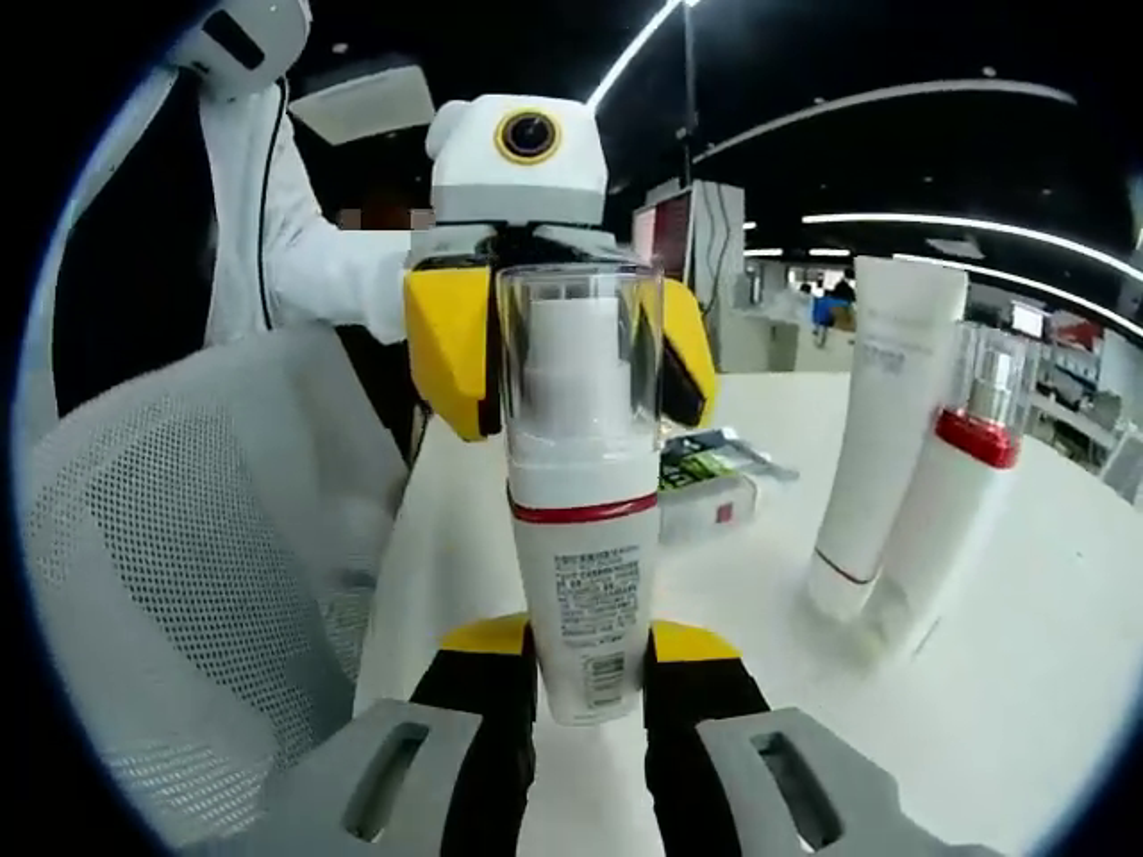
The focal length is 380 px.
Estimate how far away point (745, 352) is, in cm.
355.9
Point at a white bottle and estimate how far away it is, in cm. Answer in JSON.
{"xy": [581, 325], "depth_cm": 5.7}
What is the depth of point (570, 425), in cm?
6.2
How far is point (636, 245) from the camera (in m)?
0.871
